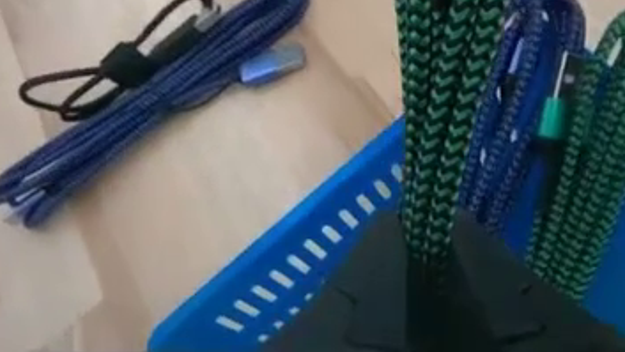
Question: Along the viewing direction, how far away is pixel (585, 200)? (in inches) Answer in a sentence.
Answer: In this image, the depth of pixel (585, 200) is roughly 5.5 in.

Question: Along the viewing direction, how far away is pixel (246, 259)? (in inches) Answer in a sentence.
Answer: In this image, the depth of pixel (246, 259) is roughly 6.7 in.

Question: Along the viewing direction, how far away is pixel (13, 250)? (in inches) Answer in a sentence.
Answer: In this image, the depth of pixel (13, 250) is roughly 11.0 in.

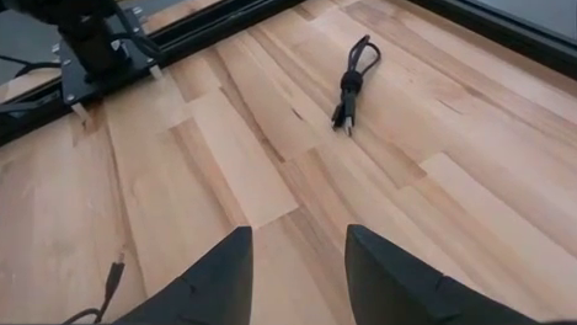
Question: Along the viewing direction, how far away is pixel (16, 94)? (in inches) Answer in a sentence.
Answer: In this image, the depth of pixel (16, 94) is roughly 22.1 in.

Question: Along the viewing direction, how far away is pixel (471, 35)? (in inches) Answer in a sentence.
Answer: In this image, the depth of pixel (471, 35) is roughly 16.7 in.

Question: Along the viewing direction, how far away is pixel (170, 80)? (in inches) Answer in a sentence.
Answer: In this image, the depth of pixel (170, 80) is roughly 19.4 in.

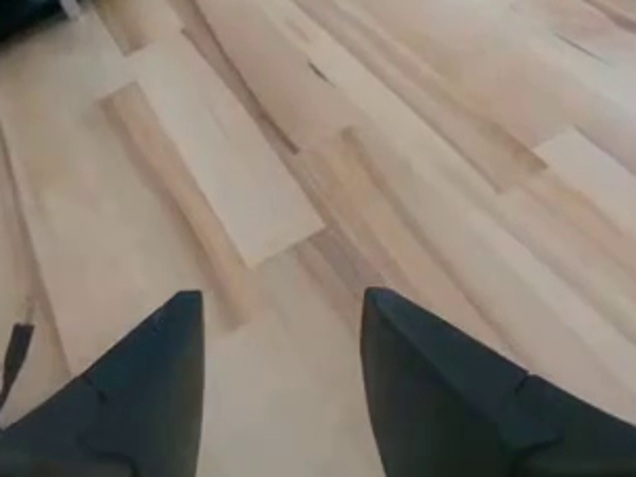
Question: Along the viewing direction, how far away is pixel (218, 463)? (in inches) Answer in a sentence.
Answer: In this image, the depth of pixel (218, 463) is roughly 10.2 in.

Question: Along the viewing direction, how far away is pixel (323, 26)? (in inches) Answer in a sentence.
Answer: In this image, the depth of pixel (323, 26) is roughly 16.2 in.

Question: Along the viewing direction, how far away is pixel (126, 151)? (in inches) Answer in a sentence.
Answer: In this image, the depth of pixel (126, 151) is roughly 14.8 in.

